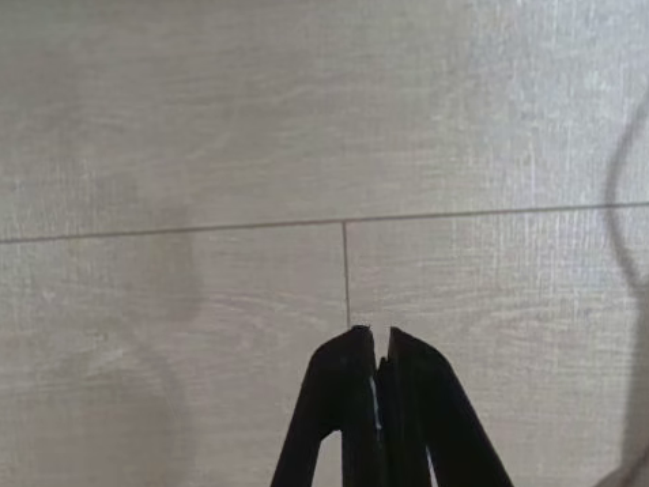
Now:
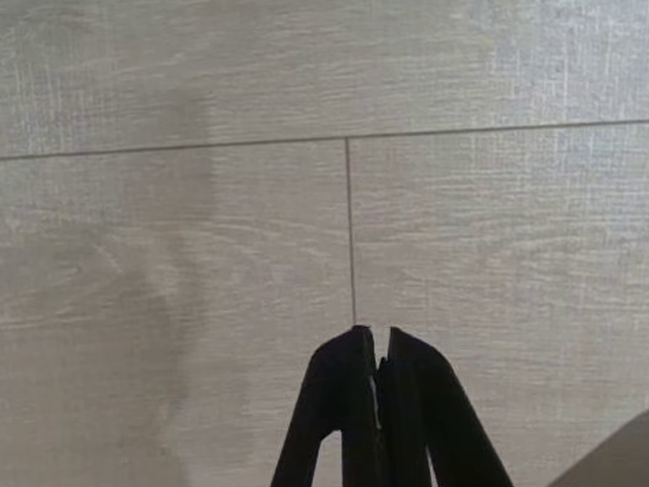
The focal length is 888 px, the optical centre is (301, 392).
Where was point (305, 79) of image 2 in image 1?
[307, 171]
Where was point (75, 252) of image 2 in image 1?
[102, 321]
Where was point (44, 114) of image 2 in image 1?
[80, 201]
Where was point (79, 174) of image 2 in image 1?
[109, 253]
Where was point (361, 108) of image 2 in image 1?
[355, 195]
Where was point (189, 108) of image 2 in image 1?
[207, 195]
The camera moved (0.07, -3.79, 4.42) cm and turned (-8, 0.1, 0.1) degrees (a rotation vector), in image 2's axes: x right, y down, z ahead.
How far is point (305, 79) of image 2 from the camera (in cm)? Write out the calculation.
Same point in image 1: (307, 171)
Lens distortion: small
With the camera's turn undone = (307, 171) rotated by (8, -0.1, -0.1) degrees = (305, 34)
Shift in y = 34 - 79 = -45 px
Pixels from centre = 34 - 392 = -358 px
Depth = (focal length * move down - pixels from centre * move ahead) / shift = (888 * (-3.79) - (-358) * 4.42) / (-45) = (-3365.52 - (-1582.36)) / (-45) = -1783.16 / (-45) = 39.6 cm
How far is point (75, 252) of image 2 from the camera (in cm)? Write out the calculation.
Same point in image 1: (102, 321)
Lens distortion: small
With the camera's turn undone = (102, 321) rotated by (8, -0.1, -0.1) degrees = (96, 194)
Shift in y = 194 - 252 = -58 px
Pixels from centre = 194 - 392 = -198 px
Depth = (focal length * move down - pixels from centre * move ahead) / shift = (888 * (-3.79) - (-198) * 4.42) / (-58) = (-3365.52 - (-875.16)) / (-58) = -2490.36 / (-58) = 42.9 cm
